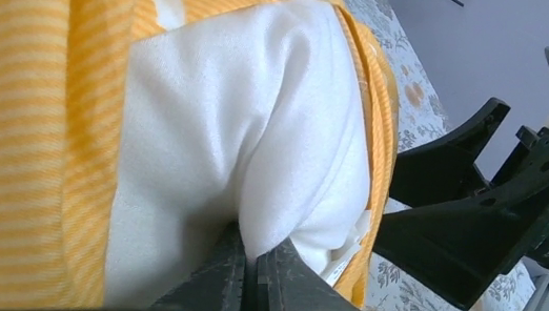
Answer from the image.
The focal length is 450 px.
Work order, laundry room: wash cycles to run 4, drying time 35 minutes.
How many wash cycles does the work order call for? The work order calls for 4 wash cycles.
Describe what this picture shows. A close-up of soft white fabric bordered by yellow striped fabric, with black gripper parts at the bottom and right and a pale patterned surface behind.
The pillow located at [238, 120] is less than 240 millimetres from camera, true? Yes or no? Yes
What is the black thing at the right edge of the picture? It looks like part of a gripper, with angular black fingers.
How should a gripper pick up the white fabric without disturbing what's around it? Pinch a raised fold gently and lift slowly, checking that the yellow striped fabric isn't caught along with it.
